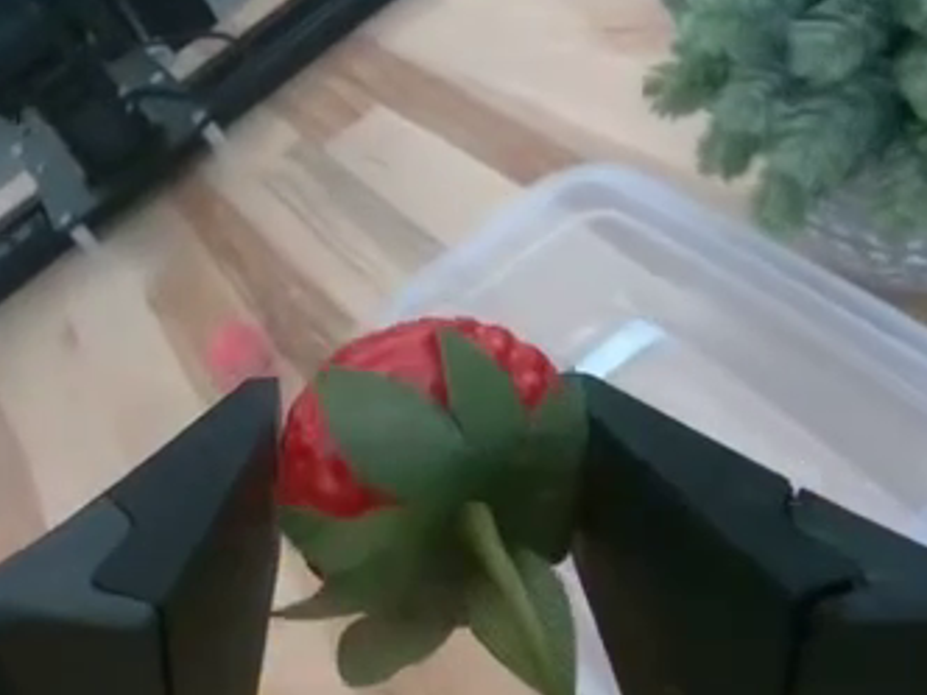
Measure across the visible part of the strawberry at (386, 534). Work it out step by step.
Real size: about 2.9 cm
Endpoints: (286, 534), (570, 534)
Size in pixels = 570 - 286 = 284 px
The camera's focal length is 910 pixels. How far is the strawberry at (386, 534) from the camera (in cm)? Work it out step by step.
Depth = focal length * real size / size in pixels = 910 * 2.9 / 284 = 9.3 cm
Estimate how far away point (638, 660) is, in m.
0.084
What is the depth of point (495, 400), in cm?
9.0
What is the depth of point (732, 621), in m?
0.067
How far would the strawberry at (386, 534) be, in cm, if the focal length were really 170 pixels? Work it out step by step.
Depth = focal length * real size / size in pixels = 170 * 2.9 / 284 = 1.7 cm
